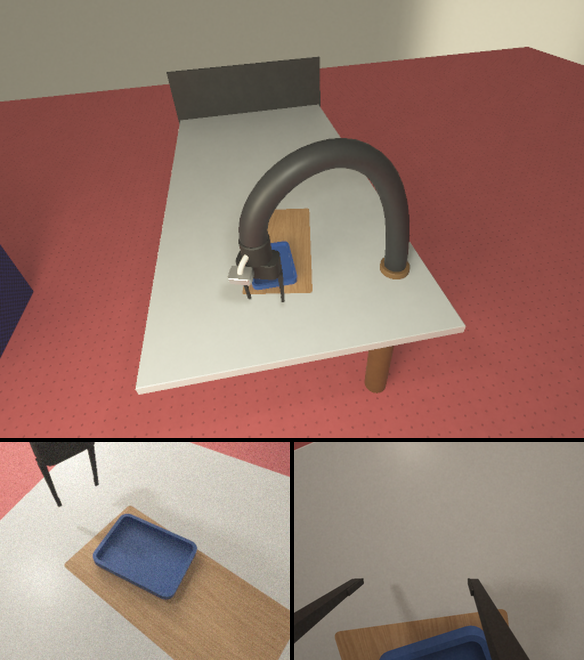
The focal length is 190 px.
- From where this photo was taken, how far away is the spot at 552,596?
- 20.7 cm.
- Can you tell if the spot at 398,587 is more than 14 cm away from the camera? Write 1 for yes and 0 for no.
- 1
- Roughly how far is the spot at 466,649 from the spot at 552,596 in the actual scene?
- 11.8 cm.
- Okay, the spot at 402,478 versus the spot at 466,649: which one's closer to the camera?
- The spot at 402,478.
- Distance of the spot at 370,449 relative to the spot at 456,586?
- 16.8 cm.
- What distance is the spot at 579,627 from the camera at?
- 21.3 cm.
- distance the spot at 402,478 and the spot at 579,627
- 26.2 cm.
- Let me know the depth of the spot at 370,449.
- 18.6 cm.
